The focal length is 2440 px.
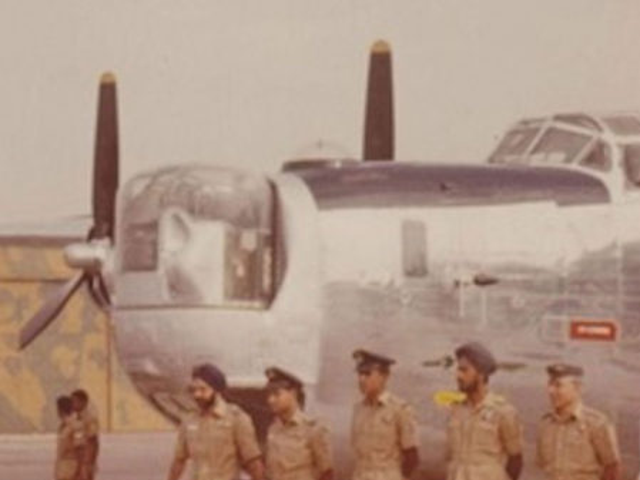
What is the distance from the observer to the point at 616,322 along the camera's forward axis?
1861 cm

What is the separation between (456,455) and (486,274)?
3.27 meters

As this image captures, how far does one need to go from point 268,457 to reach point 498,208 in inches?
127

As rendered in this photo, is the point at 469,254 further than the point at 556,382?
Yes

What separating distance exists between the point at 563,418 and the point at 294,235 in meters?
3.72

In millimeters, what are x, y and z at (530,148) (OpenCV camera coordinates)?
(1724, -745, 19954)

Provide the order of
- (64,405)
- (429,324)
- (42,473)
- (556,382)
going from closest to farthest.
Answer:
(556,382)
(429,324)
(64,405)
(42,473)

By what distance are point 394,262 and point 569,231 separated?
1.39m

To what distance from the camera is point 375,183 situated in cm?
1875

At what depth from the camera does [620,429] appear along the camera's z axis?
18609 millimetres

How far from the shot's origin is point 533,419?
18.4 metres

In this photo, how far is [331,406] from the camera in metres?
18.4

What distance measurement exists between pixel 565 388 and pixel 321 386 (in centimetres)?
337

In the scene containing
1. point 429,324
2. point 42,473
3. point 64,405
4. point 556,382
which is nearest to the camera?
point 556,382

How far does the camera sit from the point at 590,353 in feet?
60.9

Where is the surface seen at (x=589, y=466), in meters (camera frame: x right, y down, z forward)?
(1.68, 1.41, 15.20)

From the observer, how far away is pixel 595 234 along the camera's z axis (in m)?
18.7

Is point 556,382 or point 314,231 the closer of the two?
point 556,382

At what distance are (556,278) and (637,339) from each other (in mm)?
791

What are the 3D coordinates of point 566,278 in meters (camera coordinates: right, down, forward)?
(1.88, 0.29, 18.58)

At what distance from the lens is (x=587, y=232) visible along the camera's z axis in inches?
737

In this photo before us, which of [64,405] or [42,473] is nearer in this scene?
[64,405]

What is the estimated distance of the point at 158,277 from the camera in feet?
61.9
